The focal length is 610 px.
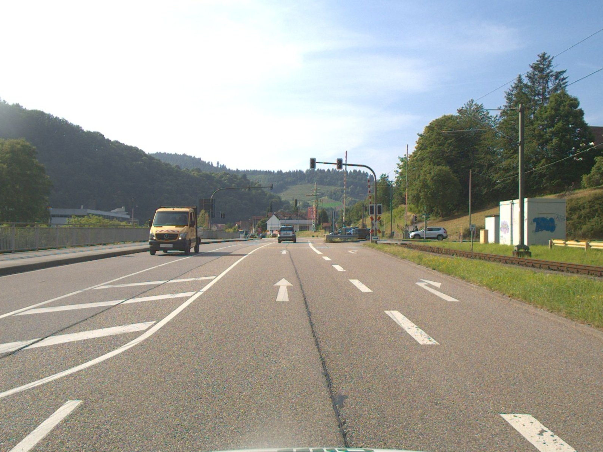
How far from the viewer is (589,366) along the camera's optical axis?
6.46m

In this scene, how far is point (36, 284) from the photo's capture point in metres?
14.3

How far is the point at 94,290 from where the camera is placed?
518 inches

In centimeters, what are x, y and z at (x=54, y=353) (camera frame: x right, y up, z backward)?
(-278, -137, -681)

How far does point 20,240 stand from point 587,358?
77.9 feet

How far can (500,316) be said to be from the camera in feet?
32.4

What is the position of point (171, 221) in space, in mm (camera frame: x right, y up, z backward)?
(-6482, 221, -30268)

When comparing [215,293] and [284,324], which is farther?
[215,293]

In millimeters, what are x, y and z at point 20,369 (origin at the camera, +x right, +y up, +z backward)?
(-2829, -1378, -6083)

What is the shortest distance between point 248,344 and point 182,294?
5.28 metres

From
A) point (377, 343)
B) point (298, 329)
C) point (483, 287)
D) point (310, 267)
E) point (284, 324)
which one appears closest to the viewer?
point (377, 343)

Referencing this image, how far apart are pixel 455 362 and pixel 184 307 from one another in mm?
5490

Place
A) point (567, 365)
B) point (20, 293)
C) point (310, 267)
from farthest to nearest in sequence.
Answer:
1. point (310, 267)
2. point (20, 293)
3. point (567, 365)

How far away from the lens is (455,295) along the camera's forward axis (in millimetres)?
12747

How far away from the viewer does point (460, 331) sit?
8559 millimetres

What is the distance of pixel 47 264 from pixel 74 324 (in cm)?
1275

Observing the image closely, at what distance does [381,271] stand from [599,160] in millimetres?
71562

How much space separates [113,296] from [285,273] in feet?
22.7

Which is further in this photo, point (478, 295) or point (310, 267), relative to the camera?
point (310, 267)

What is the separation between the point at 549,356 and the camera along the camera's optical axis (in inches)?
274

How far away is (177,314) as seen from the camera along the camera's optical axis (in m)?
9.87

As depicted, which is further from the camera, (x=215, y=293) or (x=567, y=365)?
(x=215, y=293)

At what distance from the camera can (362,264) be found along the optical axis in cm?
2176
